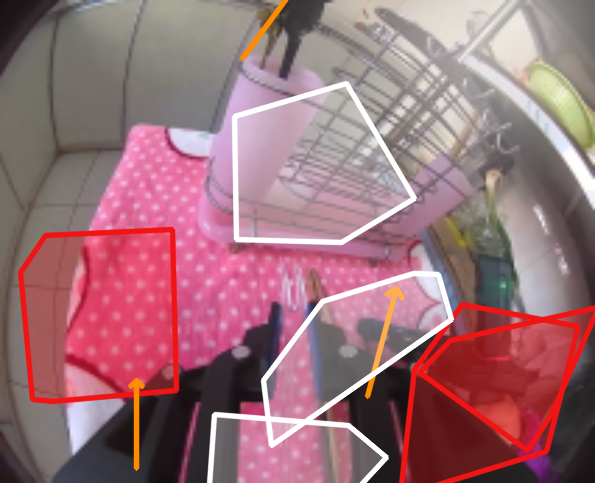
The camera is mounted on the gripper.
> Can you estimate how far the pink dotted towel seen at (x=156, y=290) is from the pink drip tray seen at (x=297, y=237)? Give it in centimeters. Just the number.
14.1
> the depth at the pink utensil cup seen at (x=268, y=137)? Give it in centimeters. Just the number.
13.5
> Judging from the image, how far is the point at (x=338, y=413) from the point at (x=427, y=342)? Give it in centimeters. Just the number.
10.9
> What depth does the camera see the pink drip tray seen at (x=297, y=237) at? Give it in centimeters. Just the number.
22.4
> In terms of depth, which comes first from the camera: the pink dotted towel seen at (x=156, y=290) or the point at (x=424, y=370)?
point at (x=424, y=370)
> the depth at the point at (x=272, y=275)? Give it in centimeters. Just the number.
23.1
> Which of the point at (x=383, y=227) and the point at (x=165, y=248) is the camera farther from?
point at (x=383, y=227)
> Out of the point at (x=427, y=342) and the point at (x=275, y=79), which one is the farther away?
point at (x=427, y=342)
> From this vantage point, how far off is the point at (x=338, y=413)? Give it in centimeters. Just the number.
17.9
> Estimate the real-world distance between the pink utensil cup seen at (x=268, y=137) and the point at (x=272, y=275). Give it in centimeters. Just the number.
13.7
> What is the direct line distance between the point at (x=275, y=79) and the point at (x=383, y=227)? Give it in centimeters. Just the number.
22.6
